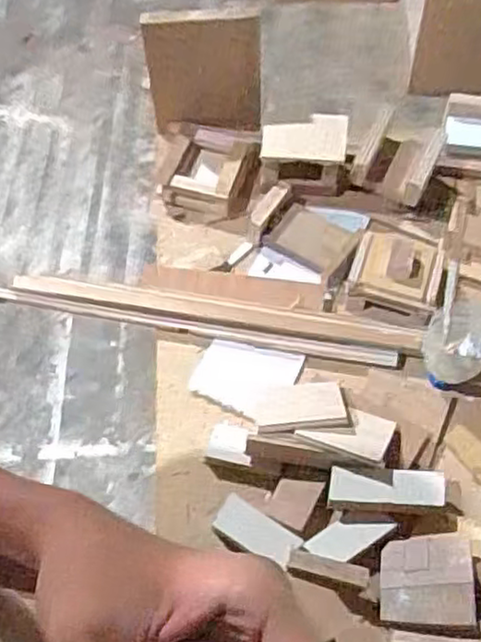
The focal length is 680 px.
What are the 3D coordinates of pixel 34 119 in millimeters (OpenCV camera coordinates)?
(-593, -557, 2159)

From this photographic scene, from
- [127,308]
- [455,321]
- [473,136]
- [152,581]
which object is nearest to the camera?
[152,581]

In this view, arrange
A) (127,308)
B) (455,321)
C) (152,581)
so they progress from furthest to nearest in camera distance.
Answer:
(127,308)
(455,321)
(152,581)

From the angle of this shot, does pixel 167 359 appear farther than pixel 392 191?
No

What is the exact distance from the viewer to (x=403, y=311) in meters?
0.75

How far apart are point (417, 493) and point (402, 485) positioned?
0.02 metres

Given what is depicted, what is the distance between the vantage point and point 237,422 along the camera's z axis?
0.69 meters

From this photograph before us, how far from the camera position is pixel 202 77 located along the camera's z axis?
867 millimetres

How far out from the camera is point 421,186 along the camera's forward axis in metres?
0.81

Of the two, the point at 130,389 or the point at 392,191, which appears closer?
the point at 392,191

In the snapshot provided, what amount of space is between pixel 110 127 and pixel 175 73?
53.14 inches

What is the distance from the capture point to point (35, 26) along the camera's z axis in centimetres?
239.1

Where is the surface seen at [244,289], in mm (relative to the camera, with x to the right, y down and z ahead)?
(5, -29, 768)

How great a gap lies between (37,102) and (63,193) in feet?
1.25

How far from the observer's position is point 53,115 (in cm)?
221.7

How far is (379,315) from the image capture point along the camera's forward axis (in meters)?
0.76

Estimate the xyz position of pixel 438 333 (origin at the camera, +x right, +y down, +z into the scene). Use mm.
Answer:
(189, 15, 647)

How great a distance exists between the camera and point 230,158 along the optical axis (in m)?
0.85

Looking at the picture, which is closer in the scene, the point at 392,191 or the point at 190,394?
the point at 190,394

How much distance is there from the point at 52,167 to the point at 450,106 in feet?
4.77

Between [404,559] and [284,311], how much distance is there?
11.63 inches

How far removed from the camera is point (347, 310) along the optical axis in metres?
0.76

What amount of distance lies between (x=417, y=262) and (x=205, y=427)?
11.11 inches
